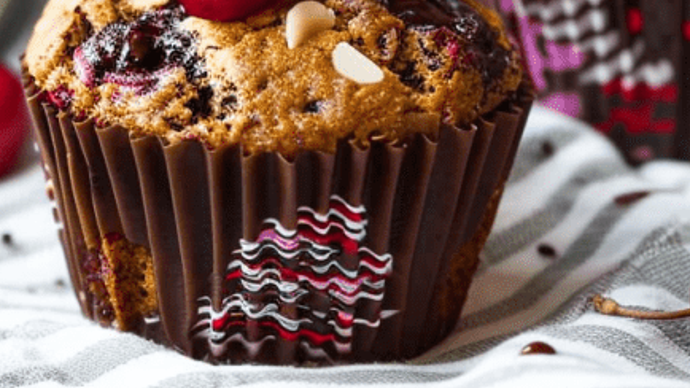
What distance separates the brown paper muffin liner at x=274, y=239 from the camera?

43.8 centimeters, roughly.

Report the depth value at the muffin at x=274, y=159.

It's about 43.0 centimeters away.

